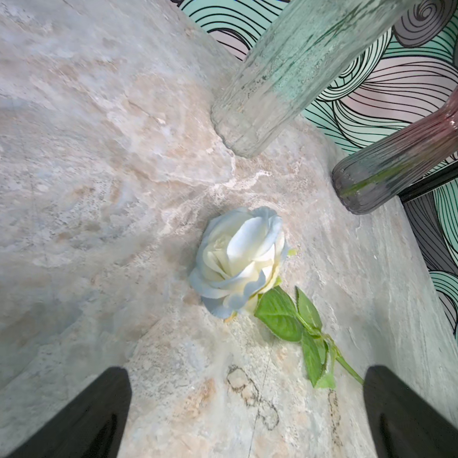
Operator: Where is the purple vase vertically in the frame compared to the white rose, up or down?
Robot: up
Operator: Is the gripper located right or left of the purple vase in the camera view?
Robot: left
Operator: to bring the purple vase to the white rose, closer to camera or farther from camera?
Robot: closer
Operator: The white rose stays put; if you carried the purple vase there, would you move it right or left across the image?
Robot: left
